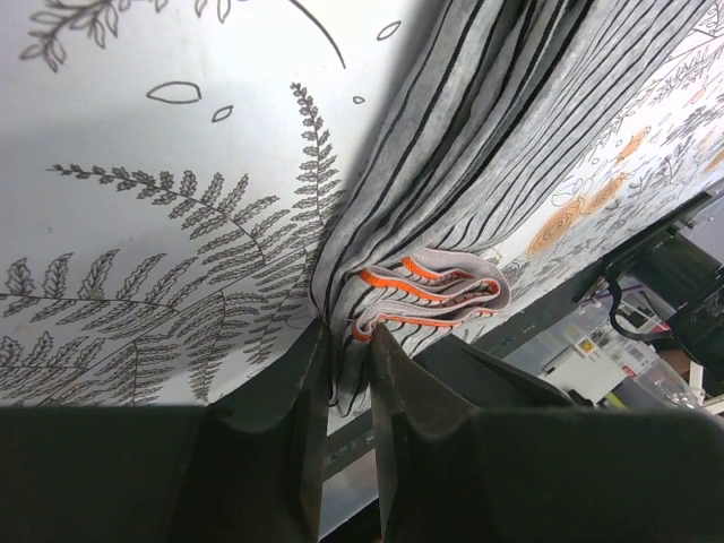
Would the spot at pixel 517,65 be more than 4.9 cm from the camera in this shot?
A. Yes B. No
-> A.
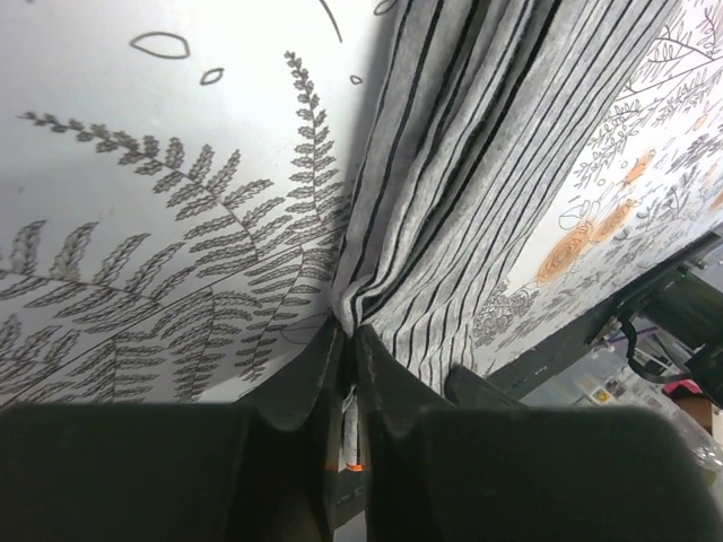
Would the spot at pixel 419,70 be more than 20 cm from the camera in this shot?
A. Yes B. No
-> B.
